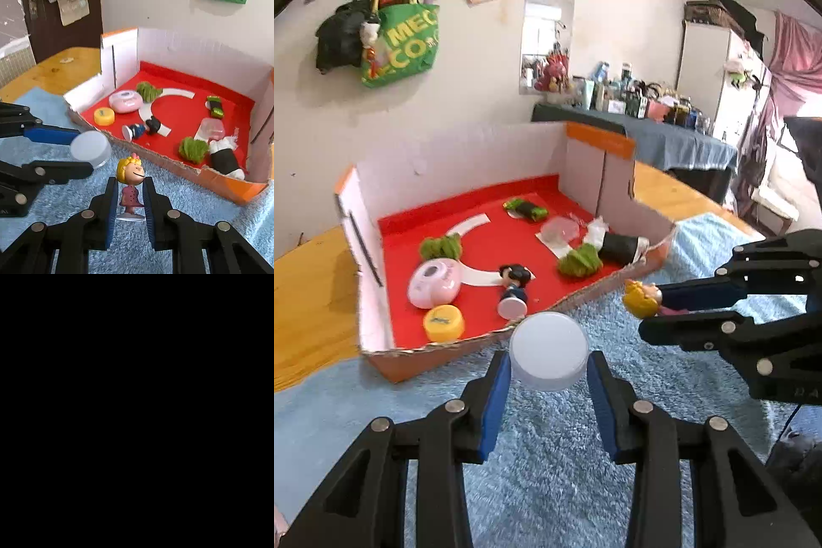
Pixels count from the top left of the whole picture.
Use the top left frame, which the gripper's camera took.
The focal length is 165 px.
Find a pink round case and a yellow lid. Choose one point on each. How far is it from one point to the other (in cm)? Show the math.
Pink round case: at (126, 101), depth ≈ 26.8 cm
Yellow lid: at (104, 115), depth ≈ 25.6 cm
Offset across the image ≈ 4.4 cm
Depth offset = 26.8 - 25.6 = 1.2 cm
Total distance = √(offset across the image² + depth offset²) = √(4.4² + 1.2²) = 4.6 cm
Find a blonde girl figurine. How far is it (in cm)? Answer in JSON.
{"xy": [130, 183], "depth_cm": 11.7}
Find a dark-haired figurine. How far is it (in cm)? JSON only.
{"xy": [144, 129], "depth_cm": 23.5}
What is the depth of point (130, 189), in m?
0.116
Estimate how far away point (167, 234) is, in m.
0.067
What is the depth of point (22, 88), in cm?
40.8
